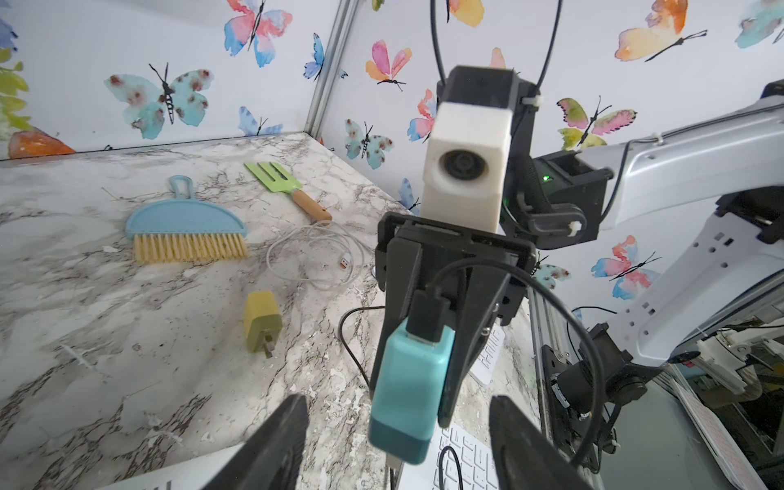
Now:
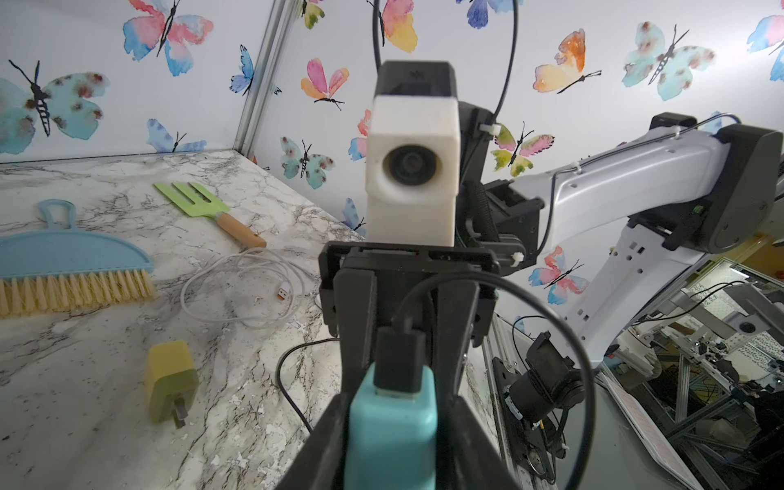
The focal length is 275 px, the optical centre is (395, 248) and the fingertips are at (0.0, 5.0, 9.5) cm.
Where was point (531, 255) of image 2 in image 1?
[592, 225]
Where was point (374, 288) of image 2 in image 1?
[419, 258]
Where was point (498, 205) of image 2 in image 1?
[561, 174]
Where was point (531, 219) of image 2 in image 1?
[596, 189]
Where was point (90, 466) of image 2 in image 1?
[212, 374]
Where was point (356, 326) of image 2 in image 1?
[400, 286]
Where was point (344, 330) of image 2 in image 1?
[390, 286]
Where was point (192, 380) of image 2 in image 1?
[278, 322]
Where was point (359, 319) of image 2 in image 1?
[403, 281]
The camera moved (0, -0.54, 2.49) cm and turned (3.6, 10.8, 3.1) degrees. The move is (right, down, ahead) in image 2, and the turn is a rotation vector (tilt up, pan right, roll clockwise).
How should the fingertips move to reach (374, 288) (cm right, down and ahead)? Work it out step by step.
In image 1: (419, 258)
Lens distortion: small, but non-square pixels can throw off triangulation
Estimated depth ≈ 12.5 cm
Right of the camera = (x − centre x) × depth ÷ focal length = (374 − 395) × 12.5 ÷ 275 = -1.0 cm
Down from the camera = (y − centre y) × depth ÷ focal length = (288 − 248) × 12.5 ÷ 275 = 1.8 cm
From the fingertips = (right, down, depth) − fingertips = (-1.0, 1.8, 12.5) − (0.0, 5.0, 9.5) = (-1.0, -3.2, 3.0) cm
Would the fingertips close on that exact spot? no
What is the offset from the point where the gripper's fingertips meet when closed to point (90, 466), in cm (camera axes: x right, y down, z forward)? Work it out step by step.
In image 1: (212, 374)
Lens distortion: small
Corrected for the turn = (212, 374) rotated by (-3.6, -10.8, -3.1) degrees = (126, 433)
Shift in x = 126 − 90 = 36 px
Pixels from centre = 126 − 395 = -269 px
Depth = (focal length × move right − pixels from centre × move ahead) ÷ shift = (275 × 0 − (-269) × 2.49) ÷ 36 = (0 − (-669.81)) ÷ 36 = 669.81 ÷ 36 = 18.6 cm
Right of the camera ≈ -20.7 cm
Down from the camera ≈ 13.8 cm
From the fingertips = (right, down, depth) − fingertips = (-20.7, 13.8, 18.6) − (0.0, 5.0, 9.5) = (-20.7, 8.8, 9.1) cm
Would the fingertips close on that exact spot? no
